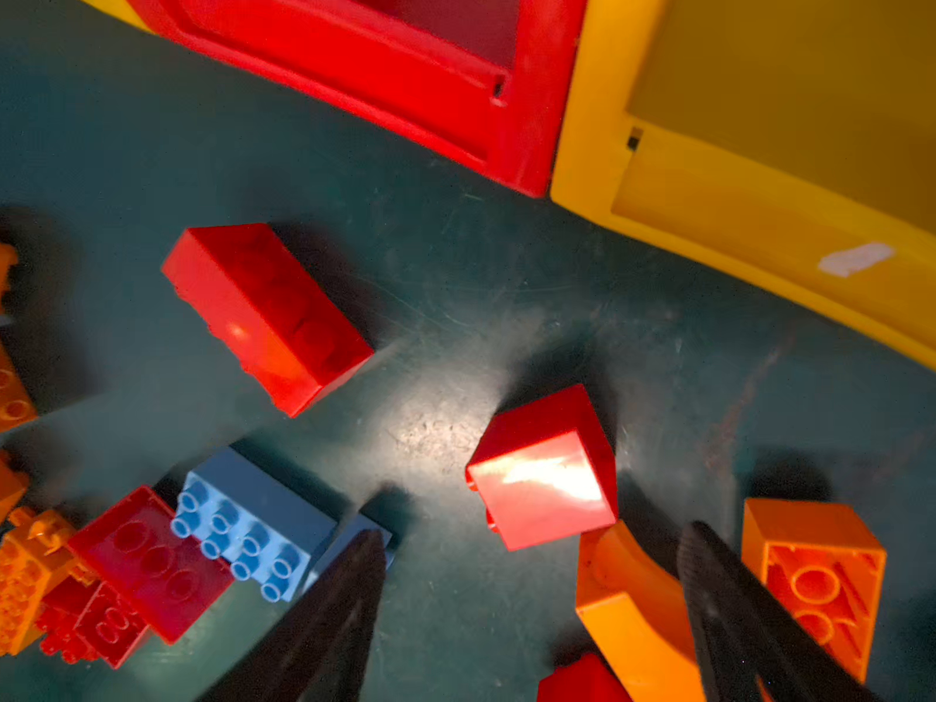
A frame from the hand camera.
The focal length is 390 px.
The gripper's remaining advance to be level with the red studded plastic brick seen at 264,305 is 57 millimeters.
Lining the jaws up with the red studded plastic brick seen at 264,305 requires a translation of 81 millimeters to the left and 35 millimeters up.
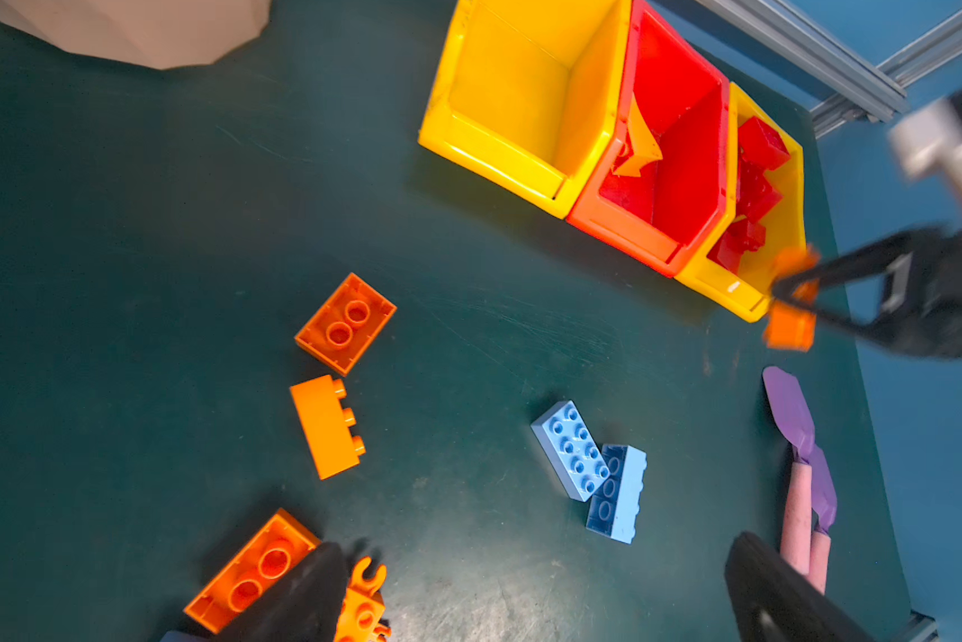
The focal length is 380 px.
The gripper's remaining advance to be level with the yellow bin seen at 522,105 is 319 millimeters.
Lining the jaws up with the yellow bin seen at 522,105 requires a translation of 2 millimeters to the left and 110 millimeters up.
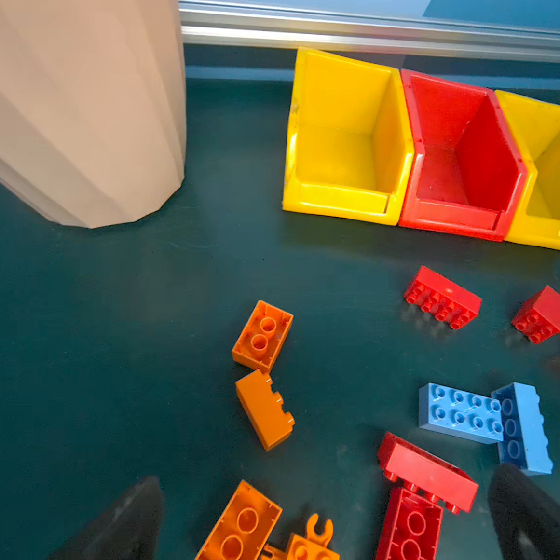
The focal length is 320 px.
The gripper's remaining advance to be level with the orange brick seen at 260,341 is 163 millimeters.
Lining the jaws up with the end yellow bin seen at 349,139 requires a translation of 47 millimeters to the right and 74 millimeters up.
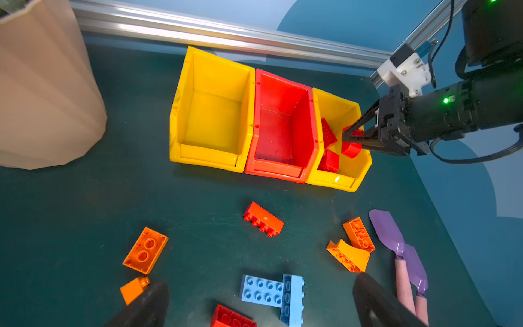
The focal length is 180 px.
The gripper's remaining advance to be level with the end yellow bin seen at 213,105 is 336 millimeters.
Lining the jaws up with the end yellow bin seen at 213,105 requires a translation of 84 millimeters to the left and 49 millimeters up.
